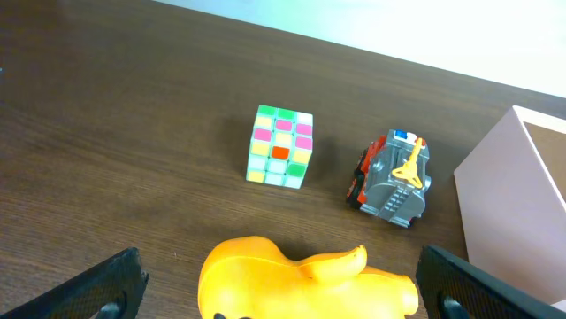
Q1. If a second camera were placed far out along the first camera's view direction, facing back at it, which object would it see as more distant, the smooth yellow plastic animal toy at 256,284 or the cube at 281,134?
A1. the smooth yellow plastic animal toy

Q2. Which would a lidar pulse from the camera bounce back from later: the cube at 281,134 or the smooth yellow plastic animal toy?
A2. the cube

